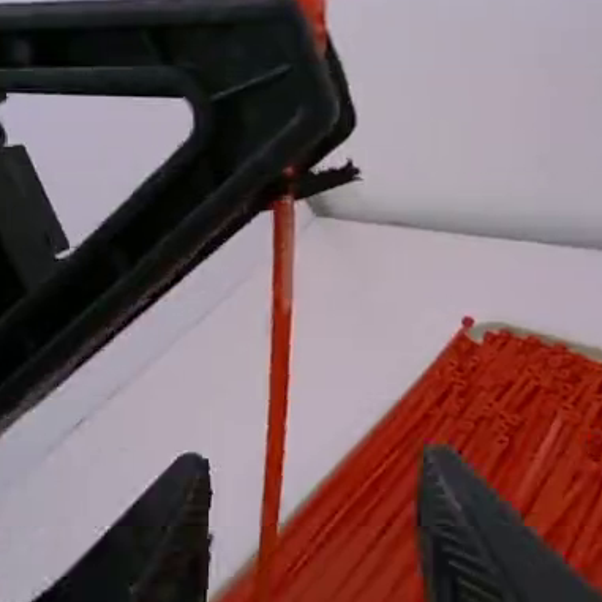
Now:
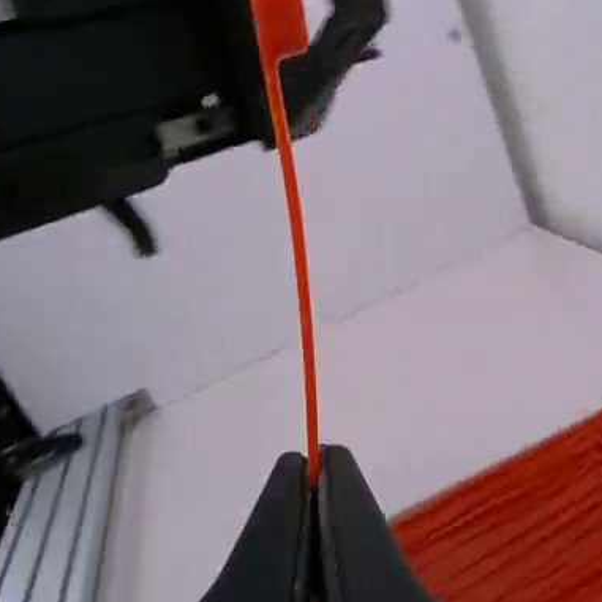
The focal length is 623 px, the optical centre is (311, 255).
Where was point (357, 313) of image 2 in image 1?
[165, 352]
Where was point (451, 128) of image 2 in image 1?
hidden
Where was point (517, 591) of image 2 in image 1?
[403, 583]
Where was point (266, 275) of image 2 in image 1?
hidden
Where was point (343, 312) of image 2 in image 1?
[149, 355]
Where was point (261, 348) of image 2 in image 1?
[64, 422]
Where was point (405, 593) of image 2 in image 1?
on the gripper
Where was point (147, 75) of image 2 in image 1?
moved
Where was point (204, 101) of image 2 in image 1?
moved
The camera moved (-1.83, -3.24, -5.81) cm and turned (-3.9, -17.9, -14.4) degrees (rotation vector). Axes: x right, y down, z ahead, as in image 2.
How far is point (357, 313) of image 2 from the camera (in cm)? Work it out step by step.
Match in image 1: (165, 352)
Lens distortion: small
Corrected for the turn = (165, 352) rotated by (3.9, 17.9, 14.4) degrees = (347, 293)
Disparity in y = 293 - 313 = -20 px
Pixels from centre = 293 - 255 = 38 px
Depth = (focal length * move down - pixels from centre * move ahead) / disparity = (623 * (-3.24) - 38 * (-5.81)) / (-20) = (-2018.52 - (-220.78)) / (-20) = -1797.74 / (-20) = 89.9 cm
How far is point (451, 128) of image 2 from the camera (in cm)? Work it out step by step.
Match in image 1: hidden, so can't triangulate
Estimated depth ≈ 86.5 cm
